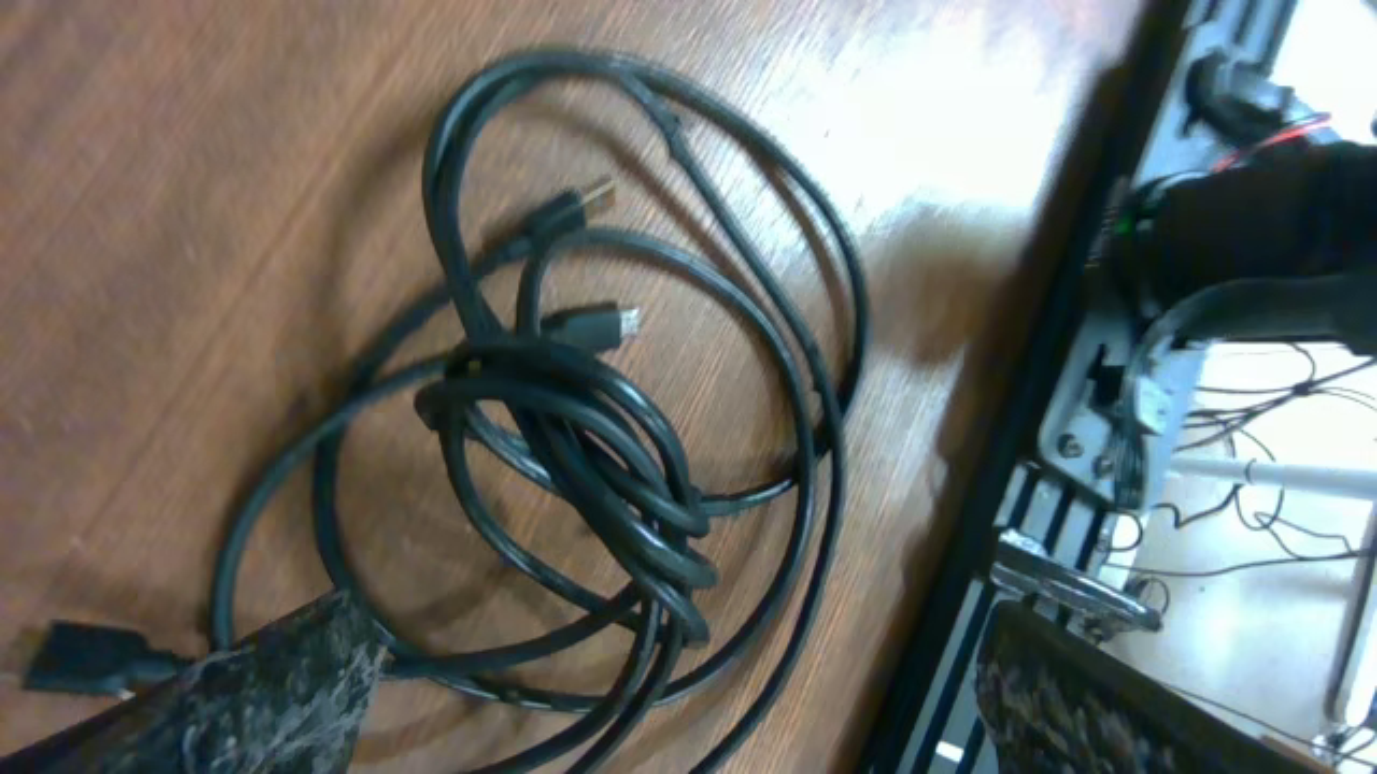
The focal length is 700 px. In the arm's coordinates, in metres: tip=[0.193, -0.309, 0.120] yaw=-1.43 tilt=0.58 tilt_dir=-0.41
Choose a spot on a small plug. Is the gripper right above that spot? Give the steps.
Small plug: at (594, 325)
Going straight down, the gripper lands at: (547, 506)
Offset right in the picture ≈ 0.013 m
Offset up in the picture ≈ 0.057 m
Picture right, in the arm's axes = (cos(yaw), sin(yaw)) = (cos(-1.43), sin(-1.43)) = (0.140, -0.990)
Picture up, in the arm's axes = (-sin(yaw), cos(yaw)) = (0.990, 0.140)
Move = offset right × picture right + offset up × picture up = 0.013 × (0.140, -0.990) + 0.057 × (0.990, 0.140) = (0.058, -0.005) m
Target = tip + move = (0.193, -0.309) + (0.058, -0.005) = (0.251, -0.314) m
Length of the move = √(0.058² + (-0.005)²) = 0.058 m
Lined up (within 0.02 m)? 0.058 ≥ 0.02, so no
